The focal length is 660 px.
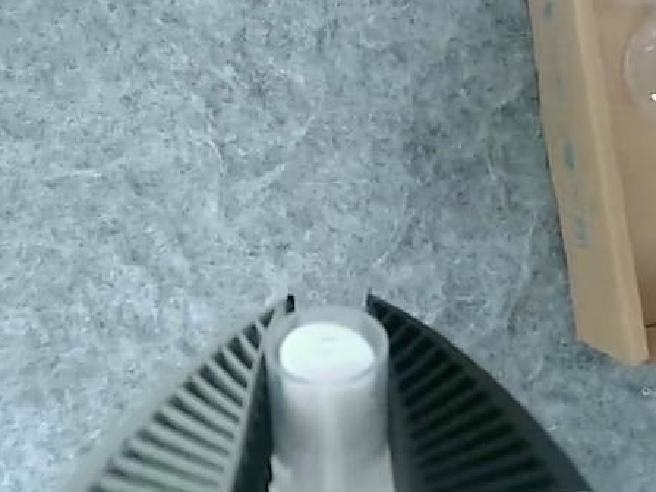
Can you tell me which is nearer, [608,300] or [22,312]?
[608,300]

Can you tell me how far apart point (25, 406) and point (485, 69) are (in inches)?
8.68

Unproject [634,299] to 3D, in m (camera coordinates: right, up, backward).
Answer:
(0.087, -0.015, -0.182)

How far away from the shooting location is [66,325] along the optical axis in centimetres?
26.5

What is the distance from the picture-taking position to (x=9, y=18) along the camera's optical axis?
0.28 meters

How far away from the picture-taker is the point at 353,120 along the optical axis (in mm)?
262

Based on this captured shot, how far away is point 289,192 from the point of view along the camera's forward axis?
261 mm

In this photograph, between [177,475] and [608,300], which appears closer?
[177,475]

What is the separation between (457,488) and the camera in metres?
0.09

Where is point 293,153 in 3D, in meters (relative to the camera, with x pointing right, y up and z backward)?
(-0.014, 0.037, -0.263)

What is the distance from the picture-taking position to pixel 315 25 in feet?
0.88

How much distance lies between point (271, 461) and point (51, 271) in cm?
18.1

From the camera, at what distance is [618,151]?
24.0 centimetres

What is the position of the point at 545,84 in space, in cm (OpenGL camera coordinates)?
(8.1, 6.0, -24.1)

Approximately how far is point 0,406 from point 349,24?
20.2 centimetres

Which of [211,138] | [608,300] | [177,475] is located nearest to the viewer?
[177,475]

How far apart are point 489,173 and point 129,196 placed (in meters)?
0.14

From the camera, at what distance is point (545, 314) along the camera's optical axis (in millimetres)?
242

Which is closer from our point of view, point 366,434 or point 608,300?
point 366,434

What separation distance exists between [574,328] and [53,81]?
0.753 feet

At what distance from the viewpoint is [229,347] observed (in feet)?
0.40

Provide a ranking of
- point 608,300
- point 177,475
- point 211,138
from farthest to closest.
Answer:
1. point 211,138
2. point 608,300
3. point 177,475

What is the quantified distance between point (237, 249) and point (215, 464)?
0.17 meters
